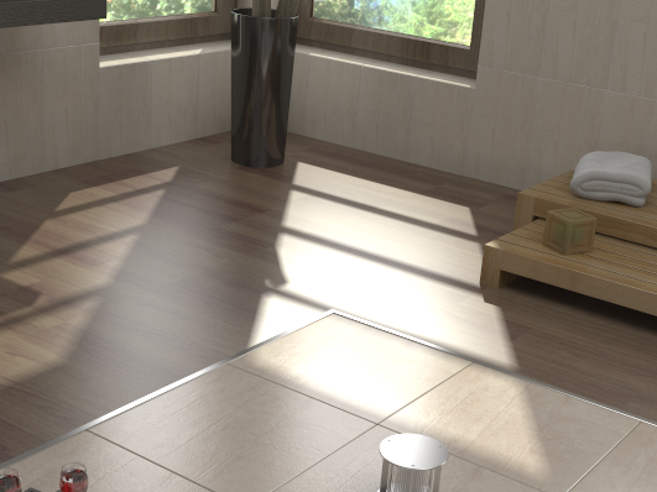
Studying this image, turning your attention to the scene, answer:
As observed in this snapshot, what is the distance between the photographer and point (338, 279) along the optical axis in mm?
3621

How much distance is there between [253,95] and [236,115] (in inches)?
5.1

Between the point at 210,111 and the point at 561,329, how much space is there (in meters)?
2.46

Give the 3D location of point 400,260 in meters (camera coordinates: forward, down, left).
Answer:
(3.85, 0.05, -0.25)

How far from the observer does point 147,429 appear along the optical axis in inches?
103

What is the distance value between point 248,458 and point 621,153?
7.58 feet

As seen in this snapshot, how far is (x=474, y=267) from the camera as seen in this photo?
383cm

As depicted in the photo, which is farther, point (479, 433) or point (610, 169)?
point (610, 169)

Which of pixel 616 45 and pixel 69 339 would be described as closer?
pixel 69 339

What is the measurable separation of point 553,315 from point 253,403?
115 centimetres

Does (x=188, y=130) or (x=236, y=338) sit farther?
(x=188, y=130)

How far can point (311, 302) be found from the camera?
342 centimetres

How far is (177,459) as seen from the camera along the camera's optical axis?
98.1 inches

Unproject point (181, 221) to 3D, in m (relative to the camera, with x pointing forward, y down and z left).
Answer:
(4.07, -0.09, 0.54)

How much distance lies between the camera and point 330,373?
296cm

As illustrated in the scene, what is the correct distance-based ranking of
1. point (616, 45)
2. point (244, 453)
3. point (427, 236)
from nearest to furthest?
1. point (244, 453)
2. point (427, 236)
3. point (616, 45)

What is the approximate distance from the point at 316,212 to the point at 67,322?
4.53ft

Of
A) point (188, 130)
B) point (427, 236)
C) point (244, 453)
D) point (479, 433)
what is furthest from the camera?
point (188, 130)

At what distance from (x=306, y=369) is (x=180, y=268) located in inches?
31.9

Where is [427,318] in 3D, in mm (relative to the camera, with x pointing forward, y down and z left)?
(3368, 223, -305)

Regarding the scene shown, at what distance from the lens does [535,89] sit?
4645mm

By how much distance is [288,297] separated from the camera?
3449mm

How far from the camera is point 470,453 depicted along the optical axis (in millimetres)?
2605
